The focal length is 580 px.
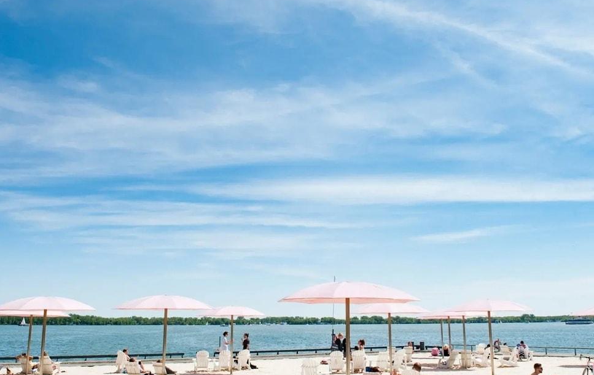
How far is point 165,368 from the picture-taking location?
1514 centimetres

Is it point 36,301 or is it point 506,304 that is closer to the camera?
point 36,301

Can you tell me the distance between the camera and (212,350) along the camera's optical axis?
65560 mm

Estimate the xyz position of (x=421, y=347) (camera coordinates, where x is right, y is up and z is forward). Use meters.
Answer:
(6.90, -8.91, 32.28)

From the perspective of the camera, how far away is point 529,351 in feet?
83.2

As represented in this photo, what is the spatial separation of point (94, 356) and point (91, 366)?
153cm

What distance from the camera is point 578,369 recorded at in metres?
20.4

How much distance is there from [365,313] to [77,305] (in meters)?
7.77

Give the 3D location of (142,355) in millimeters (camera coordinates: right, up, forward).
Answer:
(-8773, -9575, 33058)

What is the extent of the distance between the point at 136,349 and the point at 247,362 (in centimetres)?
5633

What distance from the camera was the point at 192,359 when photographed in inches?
1040

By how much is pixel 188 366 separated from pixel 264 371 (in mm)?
3504

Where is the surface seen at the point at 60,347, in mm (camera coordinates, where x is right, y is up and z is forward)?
(-27950, -19019, 69014)

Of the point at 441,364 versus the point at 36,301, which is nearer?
the point at 36,301

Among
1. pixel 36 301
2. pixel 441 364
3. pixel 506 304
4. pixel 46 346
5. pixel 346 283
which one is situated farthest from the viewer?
pixel 46 346

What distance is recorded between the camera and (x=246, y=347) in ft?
84.0

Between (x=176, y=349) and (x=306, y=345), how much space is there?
781 inches

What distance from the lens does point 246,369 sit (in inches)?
869

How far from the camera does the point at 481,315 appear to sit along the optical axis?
21098mm

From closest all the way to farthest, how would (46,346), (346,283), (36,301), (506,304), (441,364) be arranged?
(346,283)
(36,301)
(506,304)
(441,364)
(46,346)

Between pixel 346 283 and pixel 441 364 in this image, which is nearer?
pixel 346 283

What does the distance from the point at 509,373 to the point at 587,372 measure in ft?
12.4

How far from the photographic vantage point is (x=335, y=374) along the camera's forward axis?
19887mm
